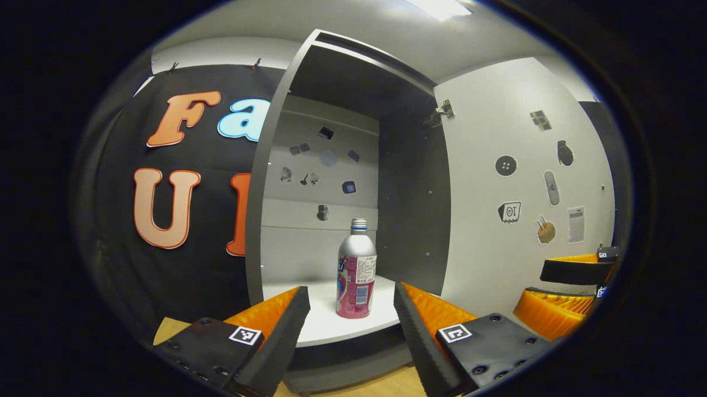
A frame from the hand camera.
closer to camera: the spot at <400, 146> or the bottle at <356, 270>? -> bottle at <356, 270>
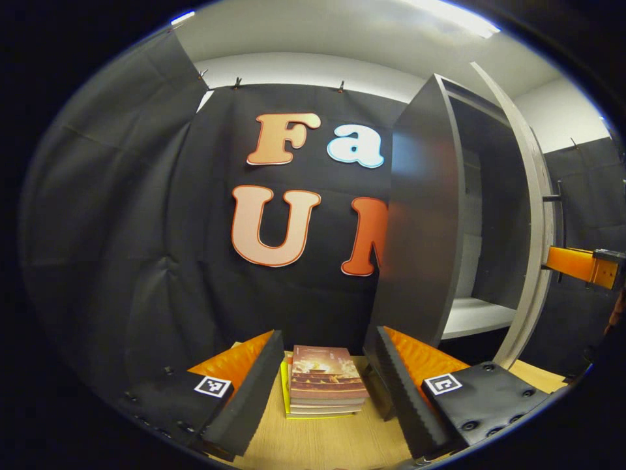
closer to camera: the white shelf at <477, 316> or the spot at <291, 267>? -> white shelf at <477, 316>
